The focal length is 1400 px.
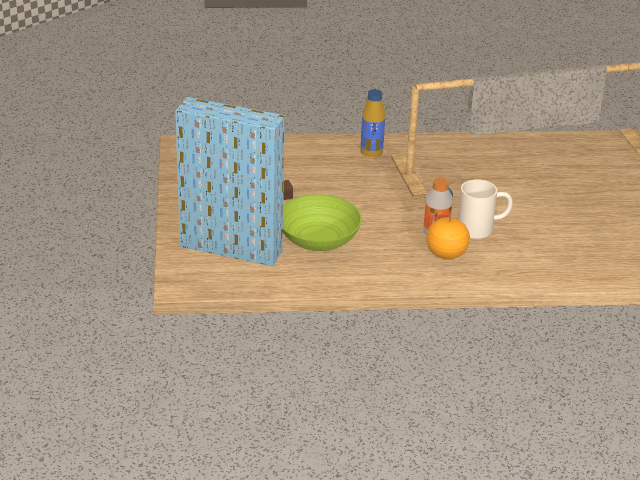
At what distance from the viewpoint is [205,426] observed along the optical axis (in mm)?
3458

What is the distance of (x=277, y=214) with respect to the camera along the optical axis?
259.6 cm

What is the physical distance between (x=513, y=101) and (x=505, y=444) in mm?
978

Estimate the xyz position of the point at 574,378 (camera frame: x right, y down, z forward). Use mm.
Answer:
(661, 360, 3649)

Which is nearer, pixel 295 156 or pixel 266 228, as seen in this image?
pixel 266 228

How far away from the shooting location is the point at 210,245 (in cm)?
265.8

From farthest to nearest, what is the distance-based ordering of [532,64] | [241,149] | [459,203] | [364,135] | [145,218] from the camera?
[532,64] → [145,218] → [364,135] → [459,203] → [241,149]

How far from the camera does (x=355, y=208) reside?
271.9cm

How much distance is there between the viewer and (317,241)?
262.3cm

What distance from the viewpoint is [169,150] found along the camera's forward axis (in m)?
2.972

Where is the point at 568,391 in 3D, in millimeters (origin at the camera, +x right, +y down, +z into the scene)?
(638, 389, 3606)

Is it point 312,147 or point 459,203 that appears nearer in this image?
point 459,203

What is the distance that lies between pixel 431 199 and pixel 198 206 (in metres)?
0.447

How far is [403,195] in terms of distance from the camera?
2.855 metres

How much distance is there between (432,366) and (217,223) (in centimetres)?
121.0

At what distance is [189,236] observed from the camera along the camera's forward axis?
2.662 metres

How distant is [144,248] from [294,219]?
1.409 metres

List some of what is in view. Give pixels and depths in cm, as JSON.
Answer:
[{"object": "box", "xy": [230, 180], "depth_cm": 256.0}]
